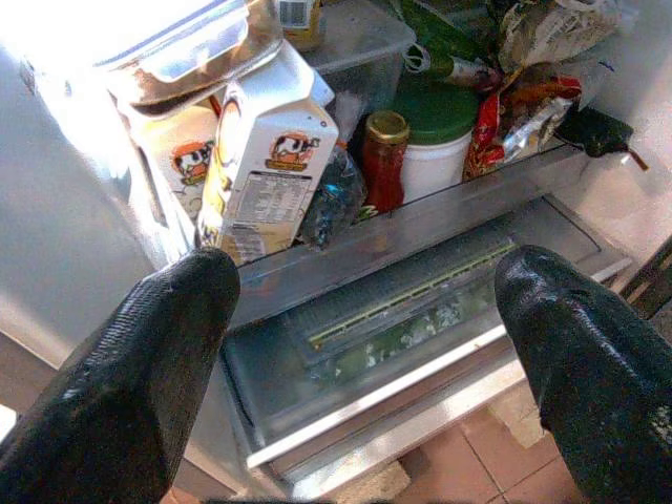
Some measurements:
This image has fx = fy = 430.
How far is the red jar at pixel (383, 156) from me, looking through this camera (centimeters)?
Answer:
Somewhere near 37.7 centimeters.
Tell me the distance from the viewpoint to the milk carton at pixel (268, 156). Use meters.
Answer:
0.307 meters.
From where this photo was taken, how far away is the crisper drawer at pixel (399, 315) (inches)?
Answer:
18.8 inches or so.
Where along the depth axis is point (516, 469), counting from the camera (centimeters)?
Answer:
Maybe 71.8 centimeters.
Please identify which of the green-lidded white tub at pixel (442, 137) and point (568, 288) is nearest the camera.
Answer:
Looks like point (568, 288).
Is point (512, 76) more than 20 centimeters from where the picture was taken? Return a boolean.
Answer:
True
